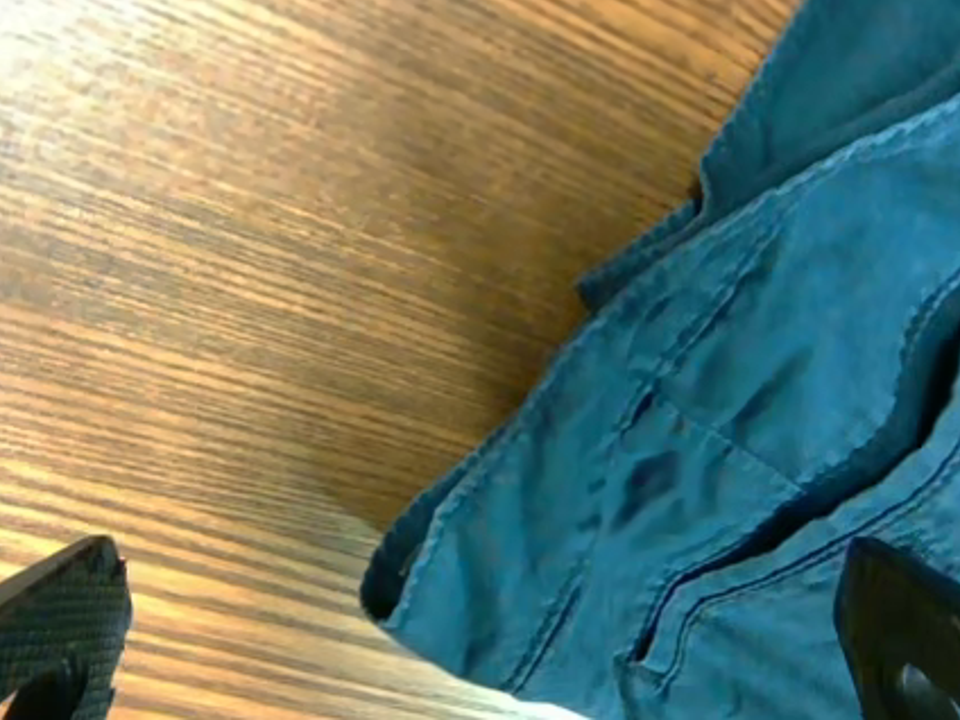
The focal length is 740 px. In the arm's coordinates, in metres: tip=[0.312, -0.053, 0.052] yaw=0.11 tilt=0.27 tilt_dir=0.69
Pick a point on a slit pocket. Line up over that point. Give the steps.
Slit pocket: at (952, 367)
Where the gripper would land: (414, 379)
Offset right in the picture: about 0.143 m
Offset up in the picture: about -0.009 m
Picture right, in the arm's axes = (cos(yaw), sin(yaw)) = (cos(0.11), sin(0.11)) = (0.994, 0.110)
Picture up, in the arm's axes = (-sin(yaw), cos(yaw)) = (-0.110, 0.994)
Move = offset right * picture right + offset up * picture up = 0.143 * (0.994, 0.110) + (-0.009) * (-0.110, 0.994) = (0.143, 0.007) m
New position = tip + move = (0.312, -0.053) + (0.143, 0.007) = (0.455, -0.046) m
Distance to move = sqrt(0.143^2 + 0.007^2) = 0.143 m
Already lined up (within 0.02 m)? 0.143 >= 0.02, so no
